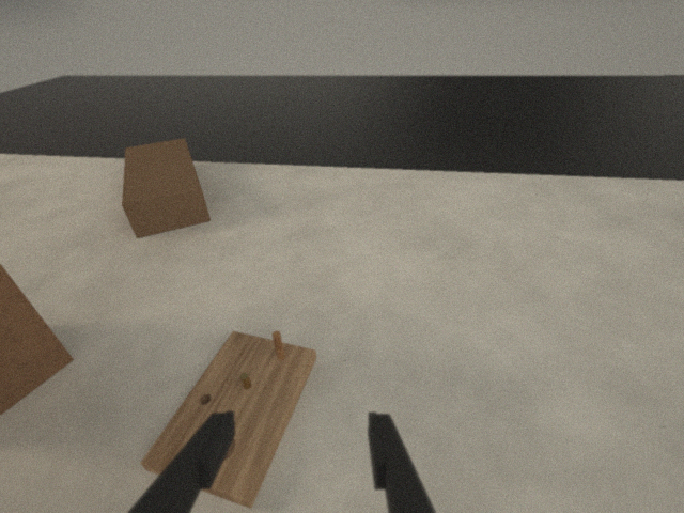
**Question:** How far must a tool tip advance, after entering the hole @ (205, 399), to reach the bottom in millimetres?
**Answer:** 6

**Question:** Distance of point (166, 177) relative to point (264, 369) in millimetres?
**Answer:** 234

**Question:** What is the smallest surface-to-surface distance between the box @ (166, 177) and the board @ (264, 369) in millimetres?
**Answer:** 155

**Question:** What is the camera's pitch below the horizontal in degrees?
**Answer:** 37

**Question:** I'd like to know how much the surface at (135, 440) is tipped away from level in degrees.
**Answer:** 0

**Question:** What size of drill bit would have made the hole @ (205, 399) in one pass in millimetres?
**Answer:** 6

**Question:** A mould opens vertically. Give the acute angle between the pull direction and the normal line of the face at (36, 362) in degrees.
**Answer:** 90

